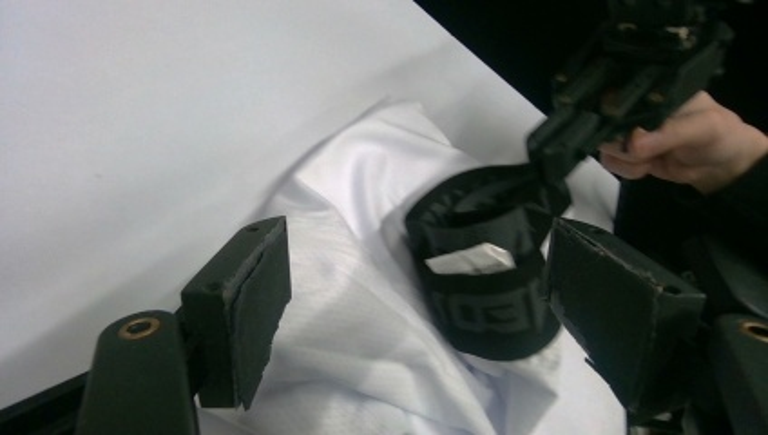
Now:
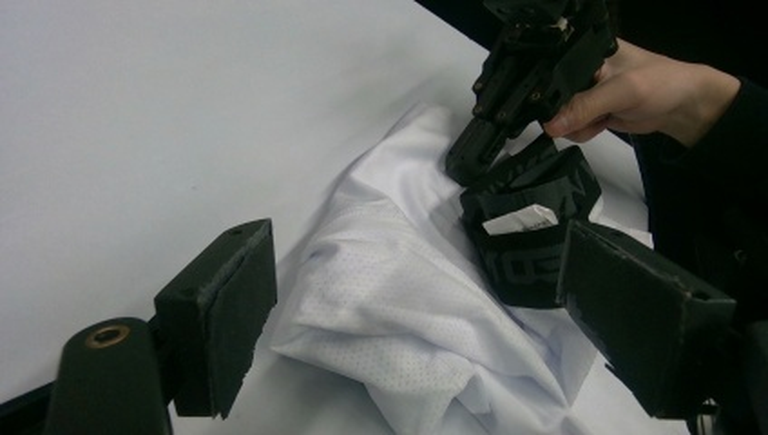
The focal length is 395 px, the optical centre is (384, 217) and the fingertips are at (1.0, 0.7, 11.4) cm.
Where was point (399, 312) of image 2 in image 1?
[324, 356]
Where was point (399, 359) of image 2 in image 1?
[318, 412]
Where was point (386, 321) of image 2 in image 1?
[306, 367]
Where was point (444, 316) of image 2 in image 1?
[379, 361]
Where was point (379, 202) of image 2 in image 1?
[322, 213]
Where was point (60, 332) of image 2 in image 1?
out of view
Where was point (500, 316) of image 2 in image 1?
[445, 362]
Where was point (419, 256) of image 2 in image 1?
[358, 285]
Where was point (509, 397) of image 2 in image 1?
out of view
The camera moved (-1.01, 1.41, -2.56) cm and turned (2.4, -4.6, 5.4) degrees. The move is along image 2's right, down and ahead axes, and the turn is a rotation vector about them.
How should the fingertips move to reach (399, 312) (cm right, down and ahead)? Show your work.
Match in image 1: (324, 356)
Lens distortion: small
Without the rotation = (324, 356) rotated by (-2.4, 4.6, -5.4) degrees = (370, 377)
Shift in y = 377 - 312 = 65 px
Pixels from centre = 377 - 217 = 160 px
Depth = (focal length * move down - pixels from centre * move ahead) / shift = (395 * 1.41 - 160 * (-2.56)) / 65 = (556.95 - (-409.6)) / 65 = 966.55 / 65 = 14.9 cm
Right of the camera = (x - centre x) * depth / focal length = (399 - 384) * 14.9 / 395 = 0.6 cm
Down from the camera = (y - centre y) * depth / focal length = (312 - 217) * 14.9 / 395 = 3.6 cm
Offset = (right, down, depth) - fingertips = (0.6, 3.6, 14.9) - (1.0, 0.7, 11.4) = (-0.4, 2.9, 3.5) cm
Between the fingers? no
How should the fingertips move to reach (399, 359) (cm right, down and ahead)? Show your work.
Match in image 1: (318, 412)
Lens distortion: small
Without the rotation = (318, 412) rotated by (-2.4, 4.6, -5.4) degrees = (369, 435)
Shift in y = 435 - 359 = 76 px
Pixels from centre = 435 - 217 = 218 px
Depth = (focal length * move down - pixels from centre * move ahead) / shift = (395 * 1.41 - 218 * (-2.56)) / 76 = (556.95 - (-558.08)) / 76 = 1115.03 / 76 = 14.7 cm
Right of the camera = (x - centre x) * depth / focal length = (399 - 384) * 14.7 / 395 = 0.6 cm
Down from the camera = (y - centre y) * depth / focal length = (359 - 217) * 14.7 / 395 = 5.3 cm
Offset = (right, down, depth) - fingertips = (0.6, 5.3, 14.7) - (1.0, 0.7, 11.4) = (-0.4, 4.6, 3.3) cm
Between the fingers? no
